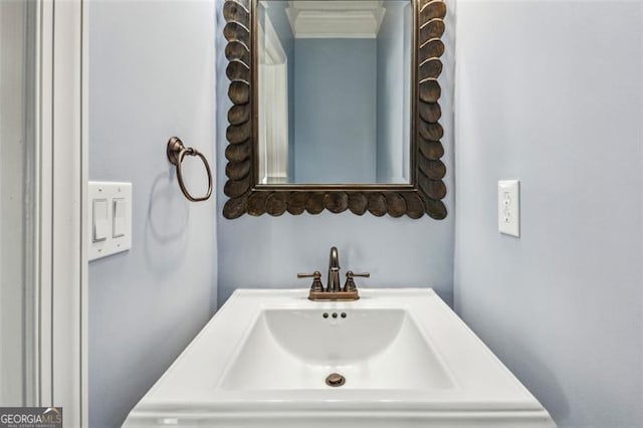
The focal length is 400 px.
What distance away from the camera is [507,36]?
841 mm

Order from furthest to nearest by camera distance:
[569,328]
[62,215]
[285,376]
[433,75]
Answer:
[433,75] > [285,376] > [569,328] > [62,215]

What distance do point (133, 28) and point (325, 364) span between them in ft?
2.68

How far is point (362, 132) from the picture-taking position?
1.20 m

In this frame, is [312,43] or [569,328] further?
[312,43]

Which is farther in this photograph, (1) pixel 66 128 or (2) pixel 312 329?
(2) pixel 312 329

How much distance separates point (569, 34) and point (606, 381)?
1.67 ft

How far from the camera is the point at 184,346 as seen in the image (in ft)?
2.98

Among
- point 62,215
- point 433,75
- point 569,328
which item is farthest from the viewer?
point 433,75

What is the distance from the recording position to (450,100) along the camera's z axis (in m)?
1.18

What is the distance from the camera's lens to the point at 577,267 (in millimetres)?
610

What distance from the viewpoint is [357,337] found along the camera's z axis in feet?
3.33

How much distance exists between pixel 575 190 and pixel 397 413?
16.7 inches

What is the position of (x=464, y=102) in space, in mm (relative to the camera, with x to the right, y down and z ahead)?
(392, -304, 1101)

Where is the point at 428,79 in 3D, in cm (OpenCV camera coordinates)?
(31, -39, 117)

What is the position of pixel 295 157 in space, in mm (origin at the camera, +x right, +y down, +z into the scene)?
(-77, -170, 1204)

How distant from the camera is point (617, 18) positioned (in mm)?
520

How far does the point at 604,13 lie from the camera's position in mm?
543

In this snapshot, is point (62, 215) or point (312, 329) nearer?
point (62, 215)

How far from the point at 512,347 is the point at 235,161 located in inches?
33.5

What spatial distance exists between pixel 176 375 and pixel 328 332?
0.45m

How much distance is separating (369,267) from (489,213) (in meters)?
0.39

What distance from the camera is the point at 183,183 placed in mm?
878
